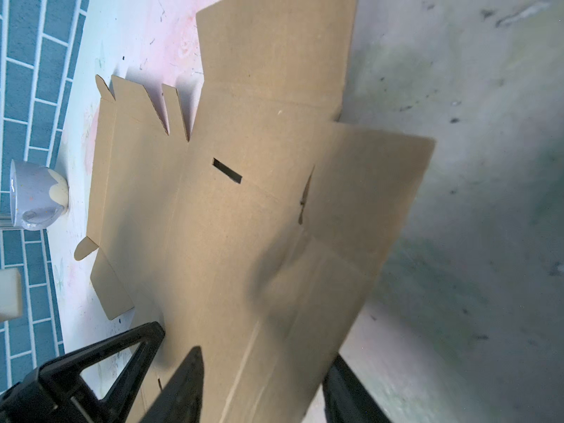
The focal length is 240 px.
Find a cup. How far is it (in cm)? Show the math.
Position in the image: (35, 198)
Edge pixels: (39, 165), (39, 230)
Apparent span = 230 - 165 = 65 px
Physical span: about 12.1 cm
Depth = focal length * physical span / apparent span = 240 * 12.1 / 65 = 44.7 cm
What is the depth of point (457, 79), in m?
0.092
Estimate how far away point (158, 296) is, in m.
0.218
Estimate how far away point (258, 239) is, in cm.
12.8
